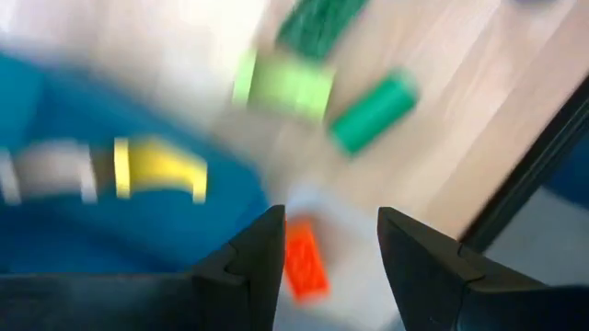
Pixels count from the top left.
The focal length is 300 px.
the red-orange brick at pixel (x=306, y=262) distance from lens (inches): 9.8
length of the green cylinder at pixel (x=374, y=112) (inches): 2.4
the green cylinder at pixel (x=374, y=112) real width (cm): 2.8
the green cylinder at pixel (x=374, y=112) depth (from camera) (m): 0.199
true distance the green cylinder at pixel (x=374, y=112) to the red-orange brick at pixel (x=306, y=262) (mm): 134
